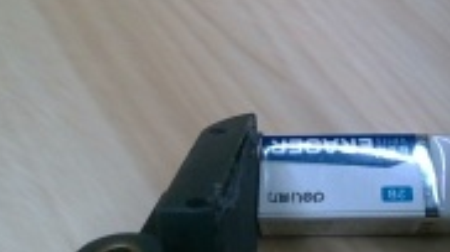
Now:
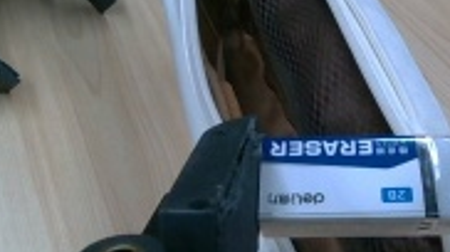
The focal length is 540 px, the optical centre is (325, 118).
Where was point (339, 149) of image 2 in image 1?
moved
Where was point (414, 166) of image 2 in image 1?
moved
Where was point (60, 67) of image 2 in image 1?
out of view
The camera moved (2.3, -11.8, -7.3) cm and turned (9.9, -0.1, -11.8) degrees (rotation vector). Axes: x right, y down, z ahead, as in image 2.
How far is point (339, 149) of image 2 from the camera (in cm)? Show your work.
In image 1: it moved, so can't triangulate
Estimated depth ~ 9.2 cm
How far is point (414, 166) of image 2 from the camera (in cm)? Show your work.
In image 1: it moved, so can't triangulate
Estimated depth ~ 9.1 cm
